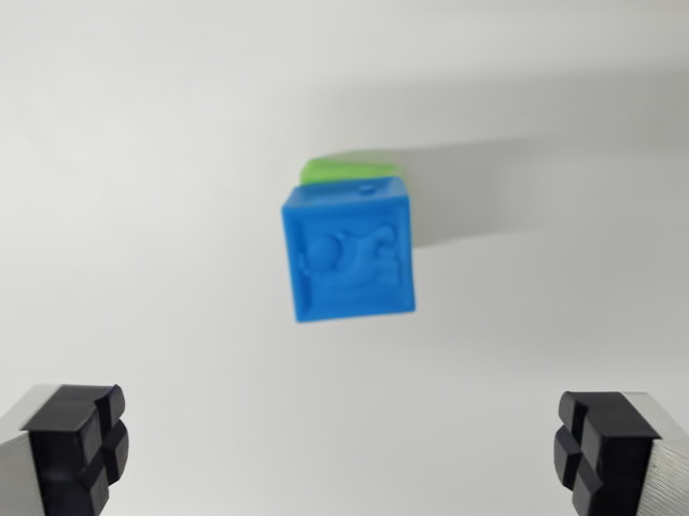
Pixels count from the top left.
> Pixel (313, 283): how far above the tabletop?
10.2cm
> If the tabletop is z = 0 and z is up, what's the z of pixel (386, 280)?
10.2cm
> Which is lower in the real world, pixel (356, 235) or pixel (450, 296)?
pixel (450, 296)
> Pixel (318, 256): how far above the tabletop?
10.1cm
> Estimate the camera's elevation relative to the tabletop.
32.6cm
